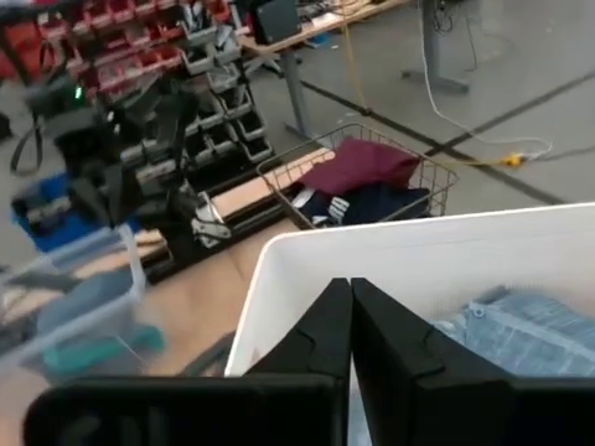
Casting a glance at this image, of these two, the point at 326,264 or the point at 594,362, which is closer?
the point at 594,362

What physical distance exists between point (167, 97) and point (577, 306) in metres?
0.693

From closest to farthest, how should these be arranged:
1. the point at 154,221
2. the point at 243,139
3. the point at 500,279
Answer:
the point at 500,279 → the point at 154,221 → the point at 243,139

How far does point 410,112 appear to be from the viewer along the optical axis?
2.810 m

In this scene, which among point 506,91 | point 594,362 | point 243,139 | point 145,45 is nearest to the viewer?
point 594,362

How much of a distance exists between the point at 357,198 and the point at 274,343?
0.315m

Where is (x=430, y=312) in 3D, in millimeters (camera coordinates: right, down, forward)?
(139, 94, 412)

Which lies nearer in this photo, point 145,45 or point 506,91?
point 145,45

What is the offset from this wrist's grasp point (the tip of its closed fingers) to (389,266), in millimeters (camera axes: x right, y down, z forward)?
(76, 24, 278)

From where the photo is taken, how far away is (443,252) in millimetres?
369

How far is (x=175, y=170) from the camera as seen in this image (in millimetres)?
509

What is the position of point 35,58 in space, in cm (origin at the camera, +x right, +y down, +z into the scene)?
(-138.9, -87.1, 214.1)

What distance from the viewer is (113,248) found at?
0.599 metres

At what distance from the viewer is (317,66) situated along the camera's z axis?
4.006 metres

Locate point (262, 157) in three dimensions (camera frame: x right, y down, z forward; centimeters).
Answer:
(-21.4, -39.7, 245.6)

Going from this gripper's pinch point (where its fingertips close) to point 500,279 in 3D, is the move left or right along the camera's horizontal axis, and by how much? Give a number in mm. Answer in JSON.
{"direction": "right", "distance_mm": 181}

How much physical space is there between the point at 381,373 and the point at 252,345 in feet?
0.861

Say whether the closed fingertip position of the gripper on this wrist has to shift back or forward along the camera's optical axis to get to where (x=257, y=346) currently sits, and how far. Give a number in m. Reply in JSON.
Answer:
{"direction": "forward", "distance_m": 0.216}

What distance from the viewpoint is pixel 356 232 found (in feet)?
1.216

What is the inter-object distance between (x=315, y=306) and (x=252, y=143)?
2.378m

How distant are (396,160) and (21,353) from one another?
0.542 meters

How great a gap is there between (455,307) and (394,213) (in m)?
0.209

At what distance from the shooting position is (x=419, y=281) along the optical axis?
1.285 feet

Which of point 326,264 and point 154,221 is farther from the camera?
point 154,221

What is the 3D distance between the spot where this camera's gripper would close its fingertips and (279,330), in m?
0.275

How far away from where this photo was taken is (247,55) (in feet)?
7.345

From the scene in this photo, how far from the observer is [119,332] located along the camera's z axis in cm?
51.5
